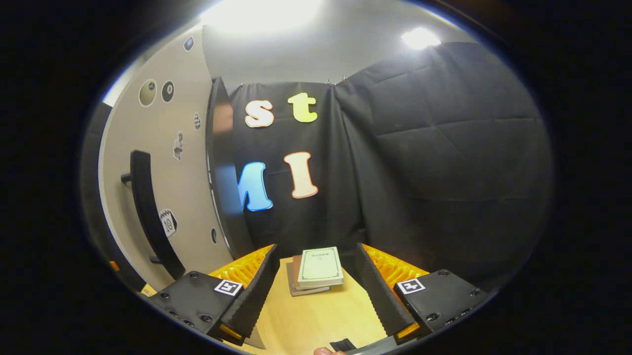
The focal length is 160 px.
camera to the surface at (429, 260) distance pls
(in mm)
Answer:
282
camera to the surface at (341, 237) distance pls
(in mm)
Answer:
463
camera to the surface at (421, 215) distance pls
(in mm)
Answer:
297
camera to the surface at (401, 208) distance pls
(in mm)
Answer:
340
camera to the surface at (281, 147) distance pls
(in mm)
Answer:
441
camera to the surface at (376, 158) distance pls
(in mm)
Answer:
381
